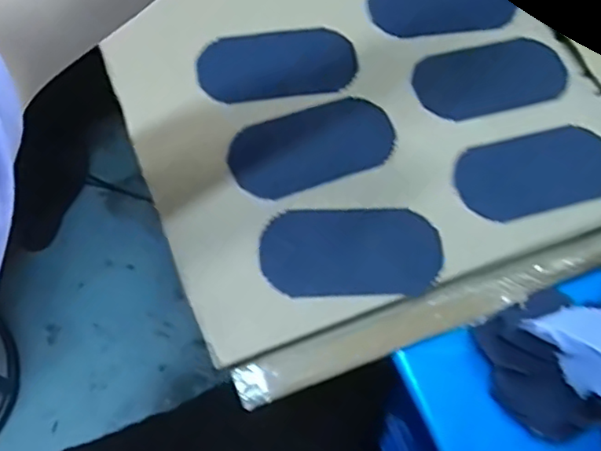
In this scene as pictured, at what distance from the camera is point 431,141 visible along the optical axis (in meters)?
0.483

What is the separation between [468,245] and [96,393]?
2.835 feet

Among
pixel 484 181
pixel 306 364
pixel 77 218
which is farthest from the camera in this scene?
pixel 77 218

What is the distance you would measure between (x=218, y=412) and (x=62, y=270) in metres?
0.786

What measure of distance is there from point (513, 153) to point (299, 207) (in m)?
0.178

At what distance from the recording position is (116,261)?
3.996 feet

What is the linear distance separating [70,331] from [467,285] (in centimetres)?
91.5

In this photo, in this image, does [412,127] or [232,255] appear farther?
[412,127]

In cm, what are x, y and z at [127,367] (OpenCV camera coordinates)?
(-32.7, 26.8, 111.9)

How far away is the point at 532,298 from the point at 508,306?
0.077 feet

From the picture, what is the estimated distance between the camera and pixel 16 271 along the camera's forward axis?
1078mm

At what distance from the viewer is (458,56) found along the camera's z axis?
52.5 centimetres

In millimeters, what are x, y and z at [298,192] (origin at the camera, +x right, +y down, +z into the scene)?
(-1, -25, 454)

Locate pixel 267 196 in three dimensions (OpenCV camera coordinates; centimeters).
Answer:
(-2.5, -2.1, 44.9)

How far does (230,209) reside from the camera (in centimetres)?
44.2

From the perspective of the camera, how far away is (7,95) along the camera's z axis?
22.4 centimetres

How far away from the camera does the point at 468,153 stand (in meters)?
0.483

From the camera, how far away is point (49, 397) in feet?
3.544

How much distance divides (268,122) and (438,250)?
0.163 metres

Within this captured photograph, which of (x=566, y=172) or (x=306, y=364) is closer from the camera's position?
(x=306, y=364)

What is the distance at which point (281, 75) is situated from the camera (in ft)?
1.609

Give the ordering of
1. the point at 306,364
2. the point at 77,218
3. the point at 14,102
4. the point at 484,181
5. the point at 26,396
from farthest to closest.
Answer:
the point at 77,218, the point at 26,396, the point at 484,181, the point at 306,364, the point at 14,102

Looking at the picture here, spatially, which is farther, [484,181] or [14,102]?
[484,181]
